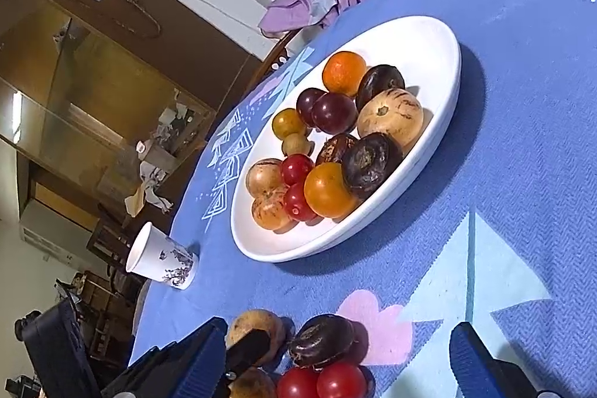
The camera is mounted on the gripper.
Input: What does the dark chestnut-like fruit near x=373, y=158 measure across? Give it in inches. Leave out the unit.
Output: 1.6
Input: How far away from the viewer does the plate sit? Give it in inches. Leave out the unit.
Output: 10.8
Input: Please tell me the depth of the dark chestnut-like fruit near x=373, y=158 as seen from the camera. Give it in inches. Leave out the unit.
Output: 8.3
